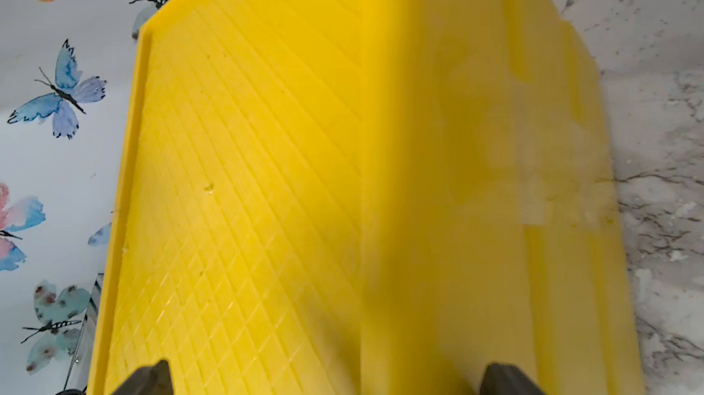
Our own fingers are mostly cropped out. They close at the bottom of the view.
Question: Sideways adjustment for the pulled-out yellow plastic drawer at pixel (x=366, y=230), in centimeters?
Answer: My estimate is 1.1 cm right.

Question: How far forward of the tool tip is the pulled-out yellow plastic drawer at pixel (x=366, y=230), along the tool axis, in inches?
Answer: 0.4 in in the pointing direction.

